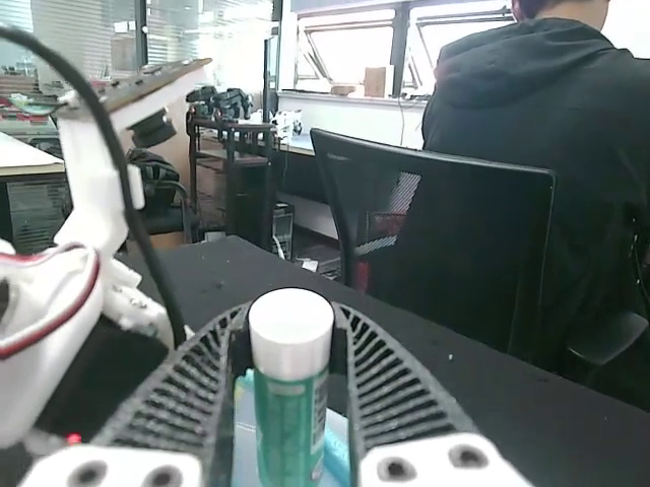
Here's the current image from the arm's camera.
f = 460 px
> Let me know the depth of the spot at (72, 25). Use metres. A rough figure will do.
About 2.78 metres.
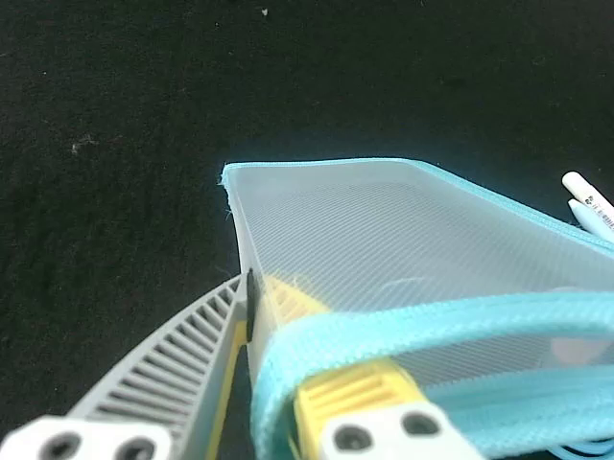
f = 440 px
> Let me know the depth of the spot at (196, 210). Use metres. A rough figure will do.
About 0.29 metres.
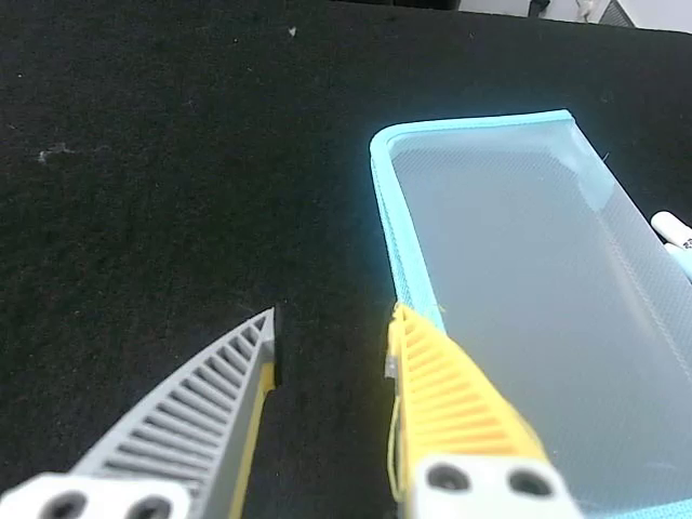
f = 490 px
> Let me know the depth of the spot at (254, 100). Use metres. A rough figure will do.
About 0.34 metres.
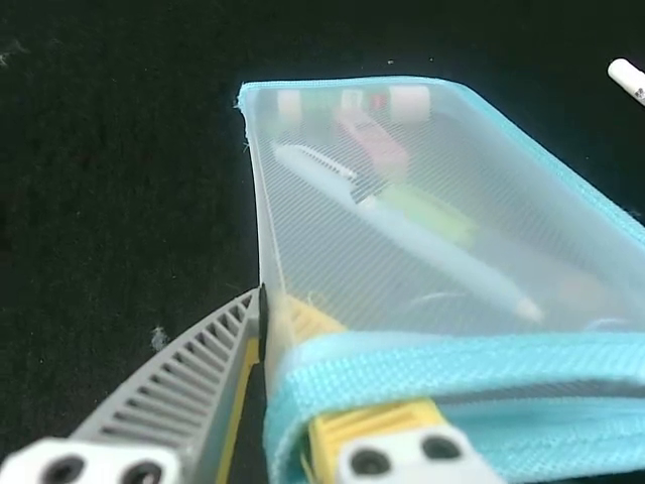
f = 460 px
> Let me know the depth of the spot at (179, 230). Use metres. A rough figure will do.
About 0.26 metres.
